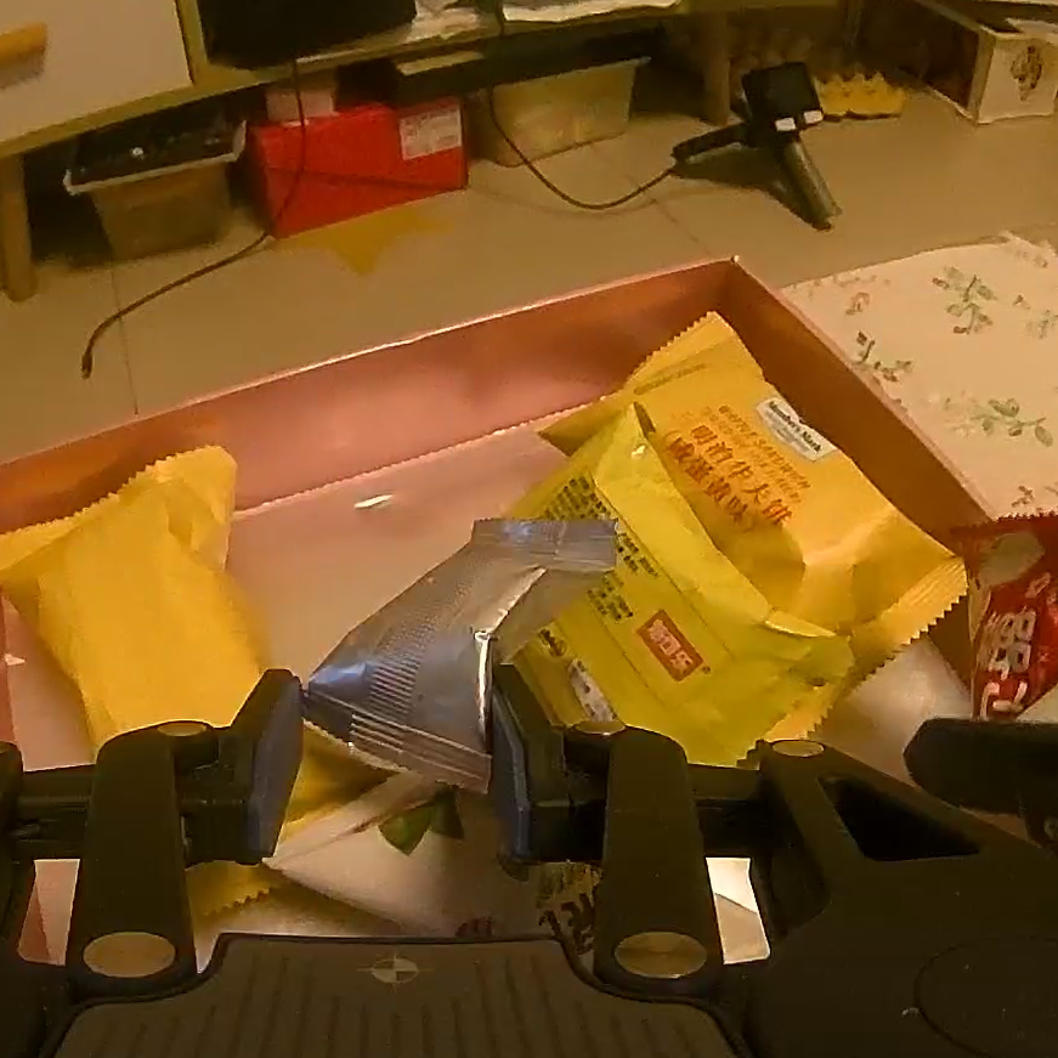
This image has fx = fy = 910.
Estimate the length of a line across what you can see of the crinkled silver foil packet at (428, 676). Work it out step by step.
Physical size ≈ 4.9 cm
Endpoints: (378, 766), (517, 520)
Apparent size = √((517 − 378)² + (766 − 520)²) = 283 px
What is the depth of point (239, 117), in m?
0.867
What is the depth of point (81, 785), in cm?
9.2
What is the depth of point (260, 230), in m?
0.962
